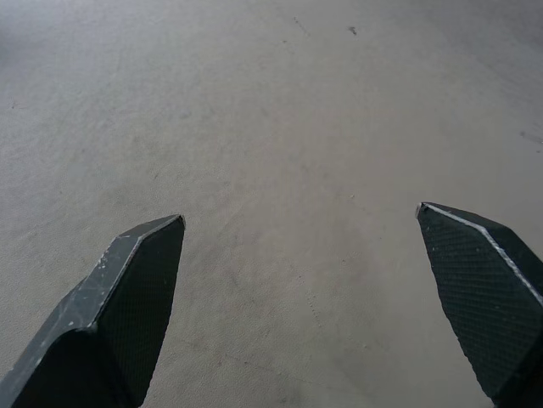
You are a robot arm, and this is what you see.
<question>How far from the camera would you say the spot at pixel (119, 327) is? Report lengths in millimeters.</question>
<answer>62</answer>
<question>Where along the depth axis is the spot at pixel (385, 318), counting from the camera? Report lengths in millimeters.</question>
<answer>119</answer>
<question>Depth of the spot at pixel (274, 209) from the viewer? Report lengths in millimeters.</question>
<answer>137</answer>
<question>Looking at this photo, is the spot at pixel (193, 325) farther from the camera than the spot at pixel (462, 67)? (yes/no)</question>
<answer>No.</answer>
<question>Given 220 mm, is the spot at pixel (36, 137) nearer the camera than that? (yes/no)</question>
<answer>Yes.</answer>
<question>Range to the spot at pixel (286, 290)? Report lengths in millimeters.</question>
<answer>120</answer>
